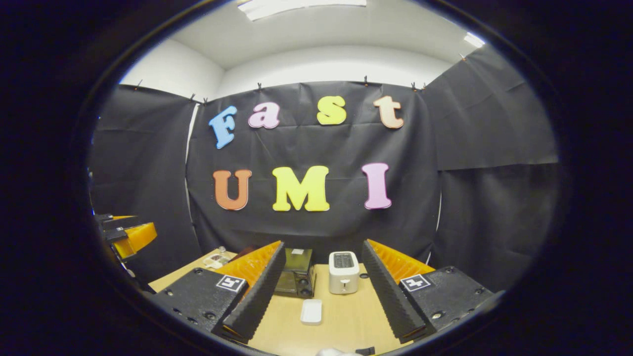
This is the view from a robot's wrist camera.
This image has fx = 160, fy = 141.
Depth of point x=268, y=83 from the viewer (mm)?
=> Point x=268, y=83 sits about 1073 millimetres away.
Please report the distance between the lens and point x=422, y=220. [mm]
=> The depth is 809 millimetres.
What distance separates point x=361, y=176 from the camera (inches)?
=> 35.5 inches, roughly.
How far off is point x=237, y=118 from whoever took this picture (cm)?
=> Roughly 101.2 centimetres from the viewpoint.
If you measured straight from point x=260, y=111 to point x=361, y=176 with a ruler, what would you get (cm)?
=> 88.0 centimetres or so.
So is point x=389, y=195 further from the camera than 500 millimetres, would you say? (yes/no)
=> Yes
